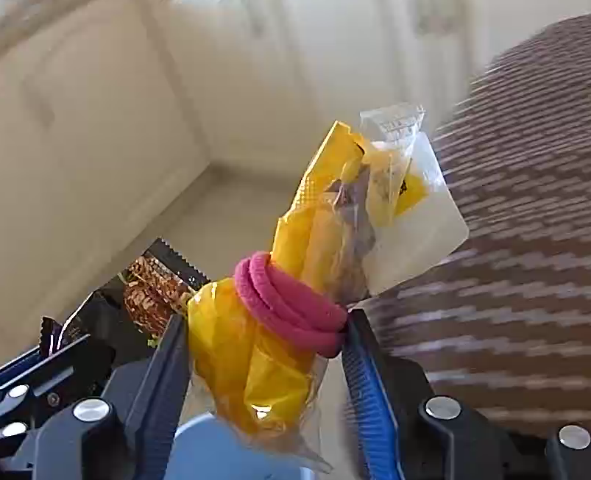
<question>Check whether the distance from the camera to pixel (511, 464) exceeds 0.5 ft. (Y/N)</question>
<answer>N.</answer>
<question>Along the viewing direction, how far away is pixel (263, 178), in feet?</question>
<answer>4.7</answer>
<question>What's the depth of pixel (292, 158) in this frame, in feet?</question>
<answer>4.2</answer>
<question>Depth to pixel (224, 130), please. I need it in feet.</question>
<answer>4.4</answer>
